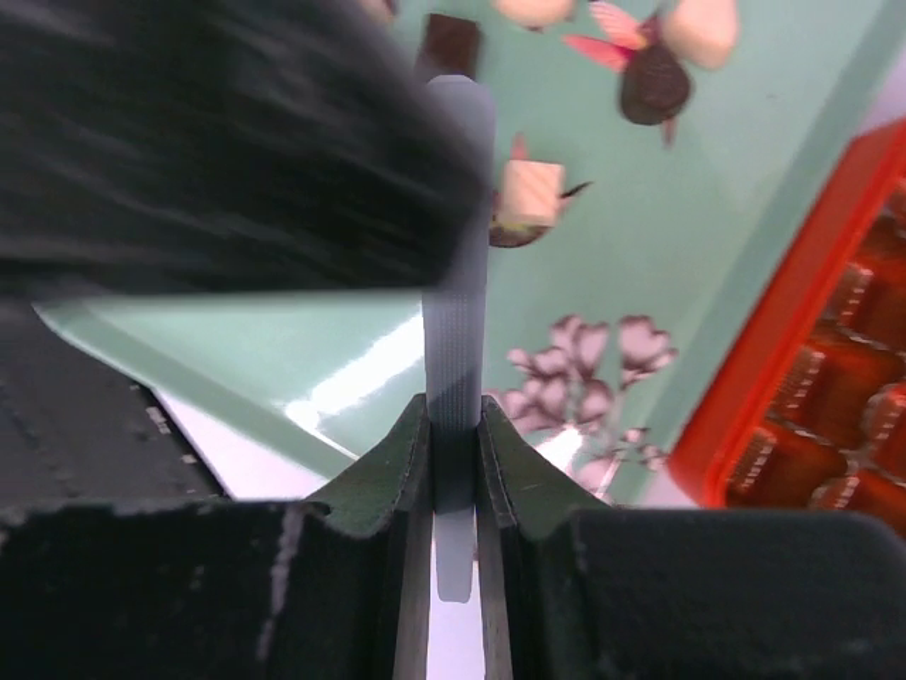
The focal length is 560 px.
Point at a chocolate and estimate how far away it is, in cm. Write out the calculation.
Pixel: (450, 43)
Edges: (424, 42), (477, 53)
Size in pixels = √((477 − 424)² + (53 − 42)²) = 54 px
True size ≈ 2.4 cm
Depth = focal length × true size / size in pixels = 560 × 2.4 / 54 = 24.9 cm
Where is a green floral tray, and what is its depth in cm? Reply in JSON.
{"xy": [620, 303], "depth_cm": 25.6}
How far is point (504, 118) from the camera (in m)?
0.252
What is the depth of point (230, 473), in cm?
27.4
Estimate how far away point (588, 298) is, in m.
0.256
